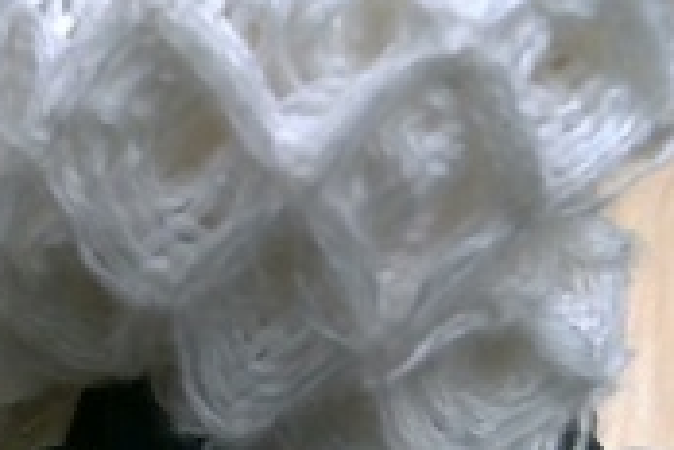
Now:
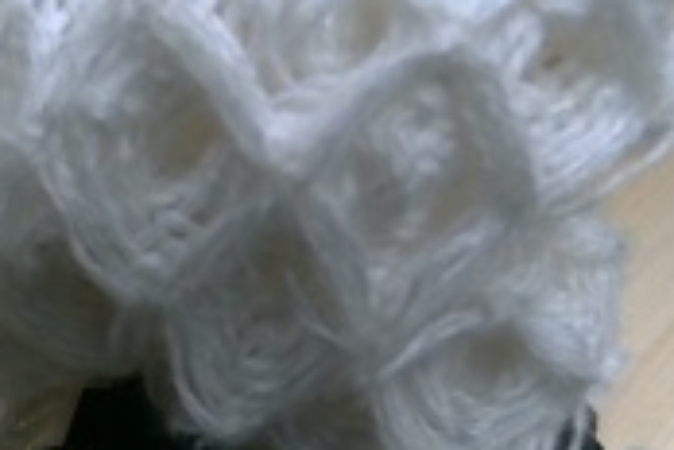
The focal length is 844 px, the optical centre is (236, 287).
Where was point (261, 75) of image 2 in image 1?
moved
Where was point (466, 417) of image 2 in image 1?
moved
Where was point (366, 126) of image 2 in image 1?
moved
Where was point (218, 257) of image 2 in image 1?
moved
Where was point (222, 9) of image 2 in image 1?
moved
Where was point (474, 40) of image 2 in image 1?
moved
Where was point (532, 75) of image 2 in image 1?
moved
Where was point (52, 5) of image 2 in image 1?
moved
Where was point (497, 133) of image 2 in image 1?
moved
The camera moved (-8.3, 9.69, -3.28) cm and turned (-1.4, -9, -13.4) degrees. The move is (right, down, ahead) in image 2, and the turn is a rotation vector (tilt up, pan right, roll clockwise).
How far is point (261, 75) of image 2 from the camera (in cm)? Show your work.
Match in image 1: it moved, so can't triangulate
Depth by eye: about 5.5 cm
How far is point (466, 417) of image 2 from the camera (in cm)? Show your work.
Match in image 1: it moved, so can't triangulate
Depth by eye: about 6.4 cm
